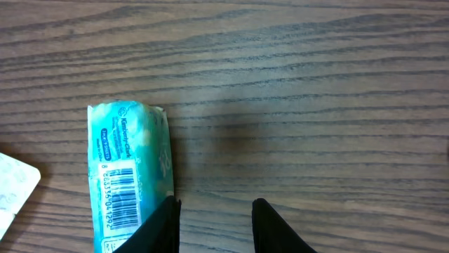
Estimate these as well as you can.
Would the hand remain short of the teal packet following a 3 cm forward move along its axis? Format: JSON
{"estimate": false}
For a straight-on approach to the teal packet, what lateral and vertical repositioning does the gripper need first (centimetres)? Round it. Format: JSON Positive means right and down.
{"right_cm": -4, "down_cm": -2}
